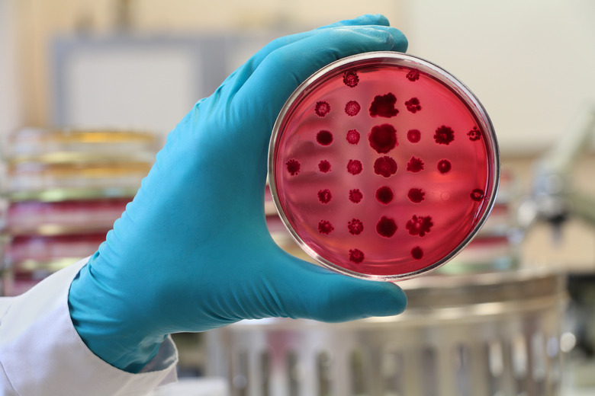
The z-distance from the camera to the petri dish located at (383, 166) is 376 millimetres.
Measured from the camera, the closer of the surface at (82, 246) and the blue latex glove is the blue latex glove.
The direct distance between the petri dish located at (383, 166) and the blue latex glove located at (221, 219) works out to 71 millimetres.
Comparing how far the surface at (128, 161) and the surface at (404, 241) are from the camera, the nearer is the surface at (404, 241).
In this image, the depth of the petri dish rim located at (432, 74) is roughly 375 millimetres.
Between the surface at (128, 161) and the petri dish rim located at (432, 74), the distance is 231 millimetres.
